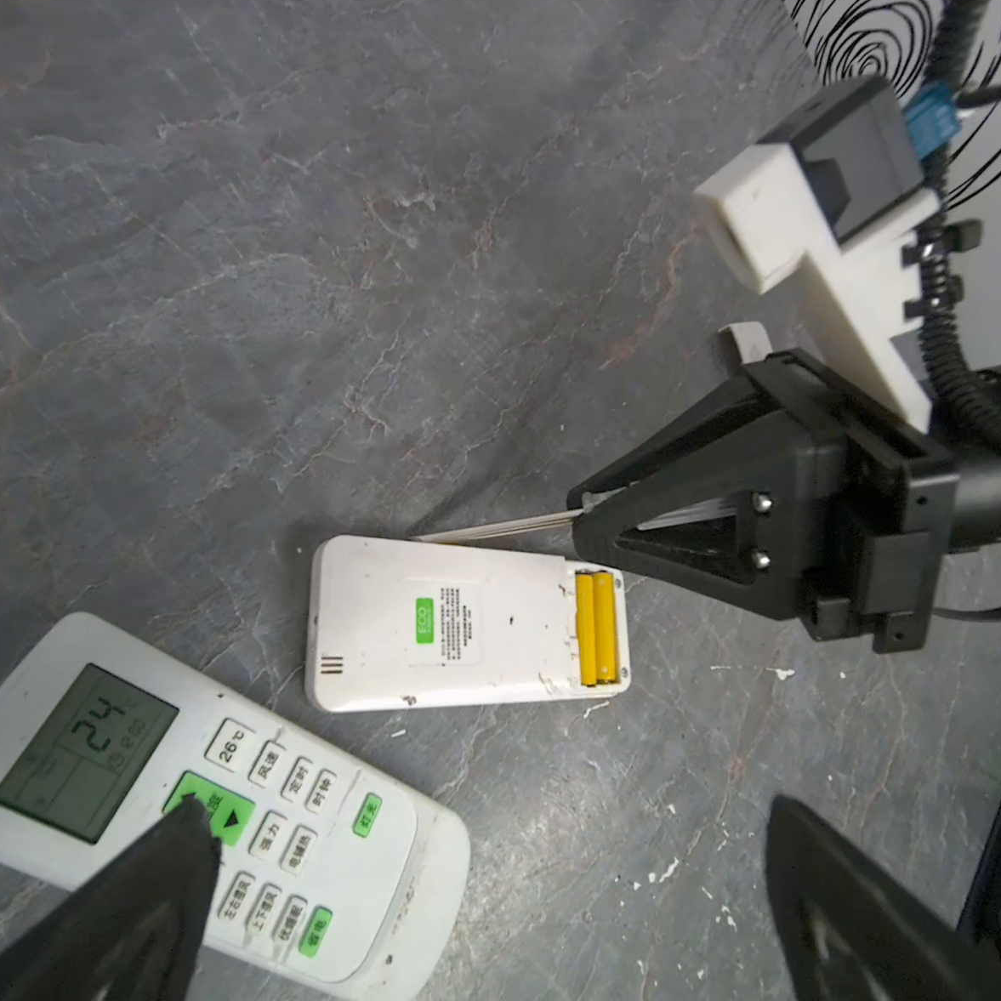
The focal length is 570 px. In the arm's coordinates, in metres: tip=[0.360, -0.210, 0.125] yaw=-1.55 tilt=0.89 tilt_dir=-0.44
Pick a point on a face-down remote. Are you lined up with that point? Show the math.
Face-down remote: pixel (443, 621)
Where the gripper would land if it went straight down: (331, 768)
Offset right in the image ≈ 0.037 m
Offset up in the image ≈ 0.044 m
Image right, in the arm's axes = (cos(yaw), sin(yaw)) = (cos(-1.55), sin(-1.55)) = (0.021, -1.000)
Image up, in the arm's axes = (-sin(yaw), cos(yaw)) = (1.000, 0.021)
Move = offset right × image right + offset up × image up = 0.037 × (0.021, -1.000) + 0.044 × (1.000, 0.021) = (0.045, -0.036) m
Goal = tip + move = (0.360, -0.210) + (0.045, -0.036) = (0.405, -0.246) m
Distance to move = √(0.045² + (-0.036)²) = 0.058 m
Lined up (within 0.02 m)? 0.058 ≥ 0.02, so no
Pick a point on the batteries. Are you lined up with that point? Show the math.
Batteries: pixel (597, 628)
Where the gripper would land if it went straight down: (331, 768)
Offset right in the image ≈ 0.108 m
Offset up in the image ≈ 0.045 m
Image right, in the arm's axes = (cos(yaw), sin(yaw)) = (cos(-1.55), sin(-1.55)) = (0.021, -1.000)
Image up, in the arm's axes = (-sin(yaw), cos(yaw)) = (1.000, 0.021)
Move = offset right × image right + offset up × image up = 0.108 × (0.021, -1.000) + 0.045 × (1.000, 0.021) = (0.047, -0.107) m
Goal = tip + move = (0.360, -0.210) + (0.047, -0.107) = (0.407, -0.317) m
Distance to move = √(0.047² + (-0.107)²) = 0.117 m
Lined up (within 0.02 m)? 0.117 ≥ 0.02, so no
